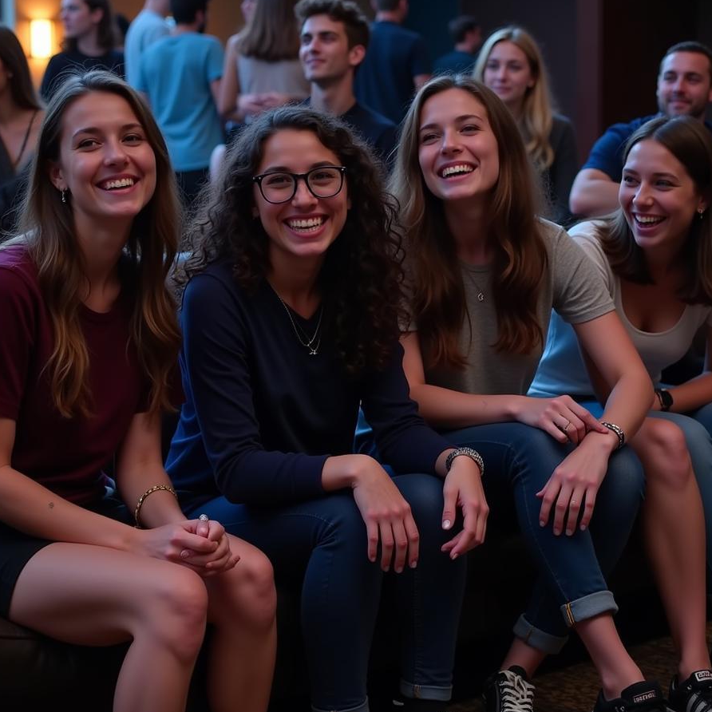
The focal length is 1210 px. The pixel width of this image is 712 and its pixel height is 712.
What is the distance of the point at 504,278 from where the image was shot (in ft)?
7.98

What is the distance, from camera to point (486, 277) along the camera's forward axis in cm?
249

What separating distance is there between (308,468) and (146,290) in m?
0.41

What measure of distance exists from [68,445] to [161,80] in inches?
136

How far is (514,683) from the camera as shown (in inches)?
88.6

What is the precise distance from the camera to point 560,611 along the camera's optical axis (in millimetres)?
2237

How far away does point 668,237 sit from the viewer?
2.64 meters

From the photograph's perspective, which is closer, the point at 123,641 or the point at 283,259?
the point at 123,641

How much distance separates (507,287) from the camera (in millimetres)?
2436

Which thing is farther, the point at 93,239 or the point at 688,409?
the point at 688,409

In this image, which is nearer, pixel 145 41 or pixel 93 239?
pixel 93 239

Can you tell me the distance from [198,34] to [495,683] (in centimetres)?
365

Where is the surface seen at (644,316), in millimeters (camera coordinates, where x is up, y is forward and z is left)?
(88, 2709, -643)

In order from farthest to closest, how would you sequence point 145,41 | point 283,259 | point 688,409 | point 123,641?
point 145,41 → point 688,409 → point 283,259 → point 123,641

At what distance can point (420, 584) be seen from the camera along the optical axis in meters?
2.06

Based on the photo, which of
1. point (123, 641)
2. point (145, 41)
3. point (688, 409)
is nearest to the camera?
point (123, 641)

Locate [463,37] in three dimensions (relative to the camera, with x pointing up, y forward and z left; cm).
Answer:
(225, 856, -76)

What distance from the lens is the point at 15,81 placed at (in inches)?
145

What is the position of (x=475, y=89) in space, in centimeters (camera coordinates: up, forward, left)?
(54, 246, -24)

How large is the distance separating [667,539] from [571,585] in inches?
10.8

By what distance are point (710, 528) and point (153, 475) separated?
1087 mm

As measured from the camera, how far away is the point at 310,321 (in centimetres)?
221

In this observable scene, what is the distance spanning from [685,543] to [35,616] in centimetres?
120
